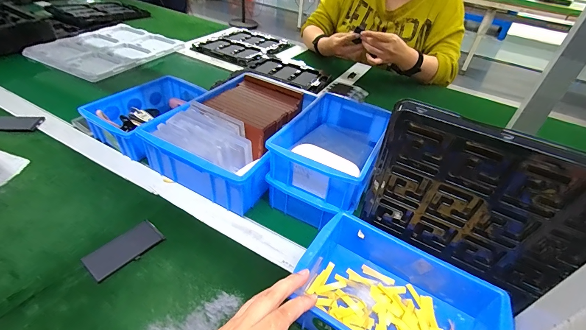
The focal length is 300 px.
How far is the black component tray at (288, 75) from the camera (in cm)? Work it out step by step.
Edge pixels: (253, 62), (327, 85)
Physical span: about 21.5 cm
Span in pixels = sqrt((327 - 253)^2 + (85 - 62)^2) = 77 px
Depth = focal length * physical span / span in pixels = 300 * 21.5 / 77 = 83.8 cm
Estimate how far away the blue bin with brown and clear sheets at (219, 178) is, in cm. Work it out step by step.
Edge pixels: (137, 128), (263, 194)
Physical span: about 25.6 cm
Span in pixels = sqrt((263 - 137)^2 + (194 - 128)^2) = 142 px
Depth = focal length * physical span / span in pixels = 300 * 25.6 / 142 = 54.1 cm
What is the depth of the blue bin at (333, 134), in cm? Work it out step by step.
Edge pixels: (266, 141), (366, 186)
Physical span: about 16.8 cm
Span in pixels = sqrt((366 - 266)^2 + (186 - 141)^2) = 110 px
Depth = focal length * physical span / span in pixels = 300 * 16.8 / 110 = 45.8 cm
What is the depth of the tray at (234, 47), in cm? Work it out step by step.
Edge pixels: (190, 48), (291, 44)
Physical span: about 33.4 cm
Span in pixels = sqrt((291 - 190)^2 + (48 - 44)^2) = 101 px
Depth = focal length * physical span / span in pixels = 300 * 33.4 / 101 = 99.2 cm
